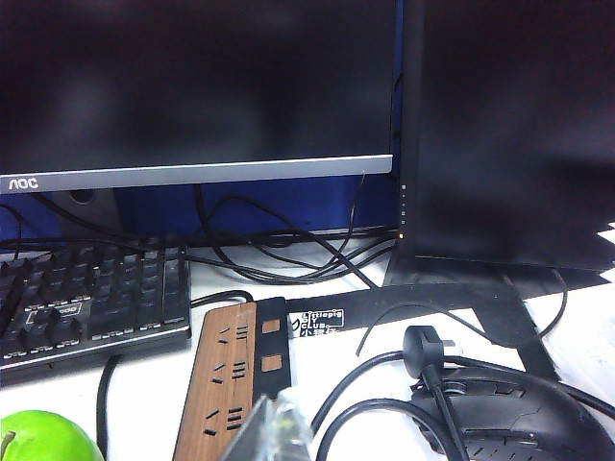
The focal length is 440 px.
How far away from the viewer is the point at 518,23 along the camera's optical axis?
0.333 m

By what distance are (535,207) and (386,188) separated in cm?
20.6

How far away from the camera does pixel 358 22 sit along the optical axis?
1.132 ft

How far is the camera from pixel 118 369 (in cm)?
35.8

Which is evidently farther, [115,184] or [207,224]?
[207,224]

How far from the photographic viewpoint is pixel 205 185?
0.542 meters

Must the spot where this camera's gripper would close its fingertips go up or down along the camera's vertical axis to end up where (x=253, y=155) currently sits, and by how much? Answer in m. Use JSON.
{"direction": "up", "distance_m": 0.101}

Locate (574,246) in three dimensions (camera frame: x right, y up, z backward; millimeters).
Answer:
(244, -16, -411)

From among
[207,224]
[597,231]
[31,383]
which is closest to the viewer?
[31,383]

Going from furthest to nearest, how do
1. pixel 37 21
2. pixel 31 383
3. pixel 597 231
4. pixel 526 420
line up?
pixel 597 231, pixel 31 383, pixel 37 21, pixel 526 420

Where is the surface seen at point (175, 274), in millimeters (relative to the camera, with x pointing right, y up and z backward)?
(-126, -41, -400)

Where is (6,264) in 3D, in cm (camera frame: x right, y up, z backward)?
(-29.4, -3.4, -41.9)

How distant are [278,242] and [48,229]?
0.902ft

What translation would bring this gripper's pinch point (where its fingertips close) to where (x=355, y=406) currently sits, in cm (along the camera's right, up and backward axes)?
(3.8, -8.6, -20.8)

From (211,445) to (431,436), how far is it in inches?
5.27

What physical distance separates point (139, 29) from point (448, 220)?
310mm

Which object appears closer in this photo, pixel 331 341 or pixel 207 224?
pixel 331 341

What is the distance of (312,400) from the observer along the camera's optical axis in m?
0.323

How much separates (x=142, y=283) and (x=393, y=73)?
0.283 m

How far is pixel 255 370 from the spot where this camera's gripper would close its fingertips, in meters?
0.219

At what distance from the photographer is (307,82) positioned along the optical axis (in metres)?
0.359

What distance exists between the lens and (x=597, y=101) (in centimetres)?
34.9

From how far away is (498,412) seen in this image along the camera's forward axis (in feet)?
0.898

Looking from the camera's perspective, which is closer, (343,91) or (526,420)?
(526,420)

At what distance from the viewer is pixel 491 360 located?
0.349 meters

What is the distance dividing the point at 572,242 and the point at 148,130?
1.281 feet

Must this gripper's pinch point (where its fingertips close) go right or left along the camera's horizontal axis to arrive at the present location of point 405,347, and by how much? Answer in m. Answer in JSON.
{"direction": "right", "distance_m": 0.077}
